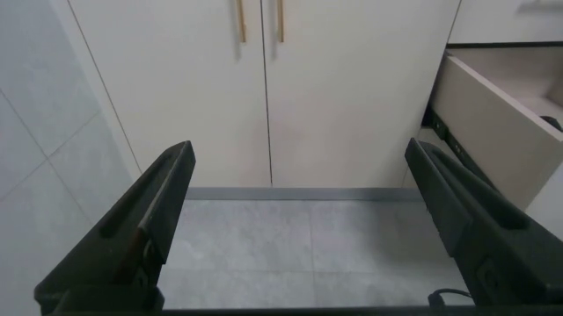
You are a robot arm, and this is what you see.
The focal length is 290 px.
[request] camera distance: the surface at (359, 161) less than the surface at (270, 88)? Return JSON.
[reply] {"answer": false}
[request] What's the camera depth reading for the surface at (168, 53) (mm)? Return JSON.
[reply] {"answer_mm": 608}
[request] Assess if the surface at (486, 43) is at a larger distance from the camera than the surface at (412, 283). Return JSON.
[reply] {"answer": false}
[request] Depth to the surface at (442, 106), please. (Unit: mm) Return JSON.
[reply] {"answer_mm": 636}
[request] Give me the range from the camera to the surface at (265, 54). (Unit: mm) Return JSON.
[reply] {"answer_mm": 608}
